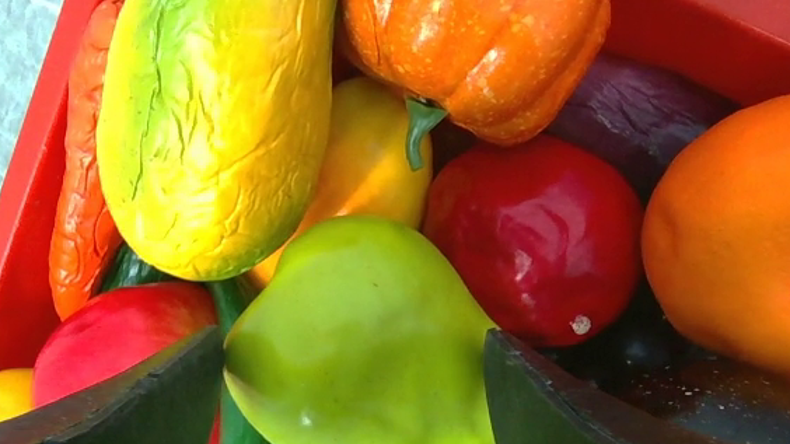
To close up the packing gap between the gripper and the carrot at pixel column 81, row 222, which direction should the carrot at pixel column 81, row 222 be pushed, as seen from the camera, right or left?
right

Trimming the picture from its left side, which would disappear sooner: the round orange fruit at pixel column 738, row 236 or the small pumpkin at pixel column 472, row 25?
the small pumpkin

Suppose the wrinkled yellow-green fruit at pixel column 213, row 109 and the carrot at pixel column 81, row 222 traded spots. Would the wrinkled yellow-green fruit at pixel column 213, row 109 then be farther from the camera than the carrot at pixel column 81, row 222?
yes

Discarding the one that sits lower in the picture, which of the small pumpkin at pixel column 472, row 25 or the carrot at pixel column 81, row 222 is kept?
the small pumpkin

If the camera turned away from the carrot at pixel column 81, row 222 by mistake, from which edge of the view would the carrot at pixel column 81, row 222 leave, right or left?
left

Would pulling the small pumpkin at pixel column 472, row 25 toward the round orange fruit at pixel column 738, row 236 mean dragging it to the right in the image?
yes

